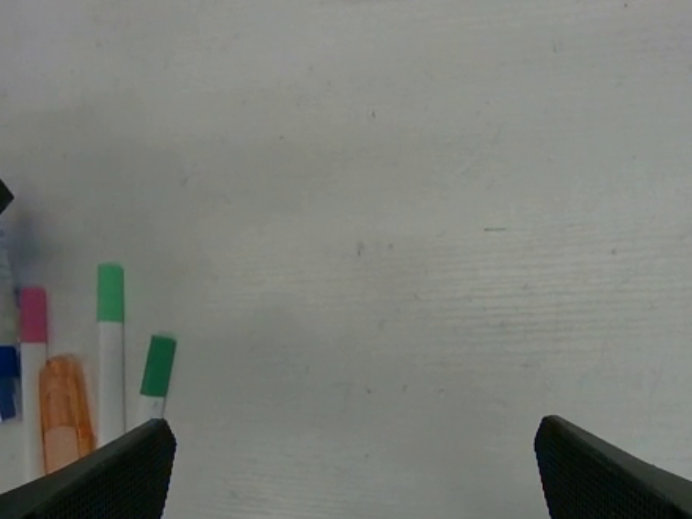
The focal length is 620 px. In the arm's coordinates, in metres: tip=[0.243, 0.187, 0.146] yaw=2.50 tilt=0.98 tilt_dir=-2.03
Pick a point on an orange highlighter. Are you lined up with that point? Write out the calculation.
Orange highlighter: pixel (66, 425)
Where the gripper would land if lowered straight down: (438, 411)
Gap right in the image ~ -0.187 m
Gap up in the image ~ -0.007 m
Image right, in the arm's axes = (cos(yaw), sin(yaw)) = (cos(2.50), sin(2.50)) = (-0.801, 0.598)
Image up, in the arm's axes = (-sin(yaw), cos(yaw)) = (-0.598, -0.801)
Move = gap right * image right + gap up * image up = -0.187 * (-0.801, 0.598) + (-0.007) * (-0.598, -0.801) = (0.154, -0.106) m
Target = tip + move = (0.243, 0.187) + (0.154, -0.106) = (0.397, 0.081) m
Distance to move = sqrt(0.154**2 + (-0.106)**2) = 0.187 m
Lined up (within 0.02 m)? 0.187 >= 0.02, so no
